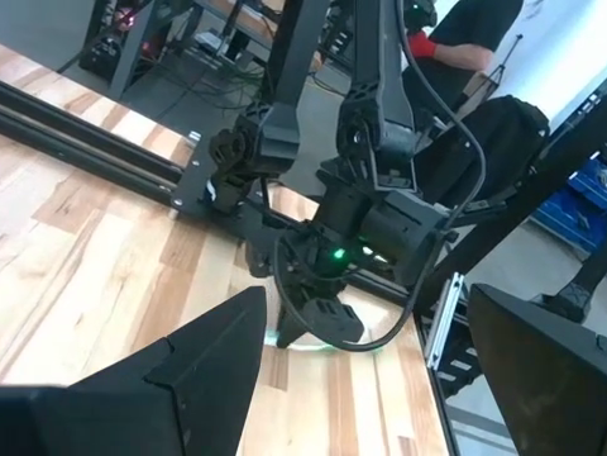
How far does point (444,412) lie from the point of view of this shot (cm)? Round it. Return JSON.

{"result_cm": 54}

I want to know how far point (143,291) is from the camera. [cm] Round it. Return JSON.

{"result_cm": 45}

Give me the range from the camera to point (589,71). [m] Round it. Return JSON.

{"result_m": 3.74}

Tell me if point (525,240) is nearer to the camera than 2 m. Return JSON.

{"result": false}

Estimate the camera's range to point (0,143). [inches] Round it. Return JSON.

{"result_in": 20}

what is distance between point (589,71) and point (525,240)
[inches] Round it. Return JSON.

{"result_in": 70}

